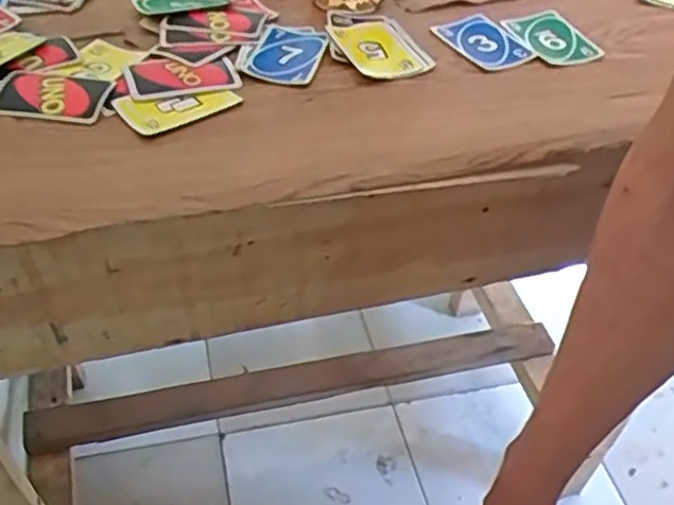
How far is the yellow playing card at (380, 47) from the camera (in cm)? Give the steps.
Endpoints: (326, 26), (434, 66)
True size ≈ 9.7 cm
Apparent size = √((434 - 326)² + (66 - 26)²) = 115 px
Focal length ≈ 690 px
Depth = focal length × true size / apparent size = 690 × 9.7 / 115 = 58.2 cm
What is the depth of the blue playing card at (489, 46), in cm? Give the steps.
Endpoints: (430, 29), (535, 57)
True size ≈ 9.4 cm
Apparent size = √((535 - 430)² + (57 - 29)²) = 109 px
Depth = focal length × true size / apparent size = 690 × 9.4 / 109 = 59.5 cm
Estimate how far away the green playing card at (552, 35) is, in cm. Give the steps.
Endpoints: (500, 23), (604, 54)
True size ≈ 9.4 cm
Apparent size = √((604 - 500)² + (54 - 23)²) = 109 px
Depth = focal length × true size / apparent size = 690 × 9.4 / 109 = 59.5 cm
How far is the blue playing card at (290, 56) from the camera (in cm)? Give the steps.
Endpoints: (247, 56), (323, 56)
True size ≈ 6.3 cm
Apparent size = 323 - 247 = 76 px
Depth = focal length × true size / apparent size = 690 × 6.3 / 76 = 57.2 cm
